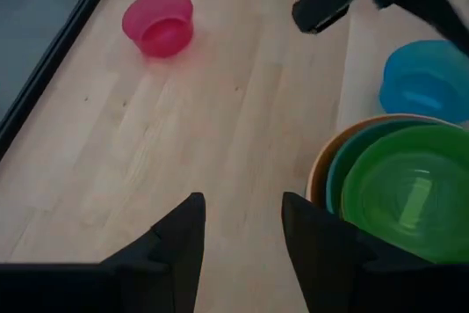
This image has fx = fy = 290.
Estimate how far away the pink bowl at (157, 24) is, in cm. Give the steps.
Real span ~ 11.4 cm
Edges: (122, 27), (192, 27)
Span in pixels = 192 - 122 = 70 px
Depth = focal length * real span / span in pixels = 290 * 11.4 / 70 = 47.2 cm
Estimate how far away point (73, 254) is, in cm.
35.9
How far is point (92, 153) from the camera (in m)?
0.419
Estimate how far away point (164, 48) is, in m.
0.472
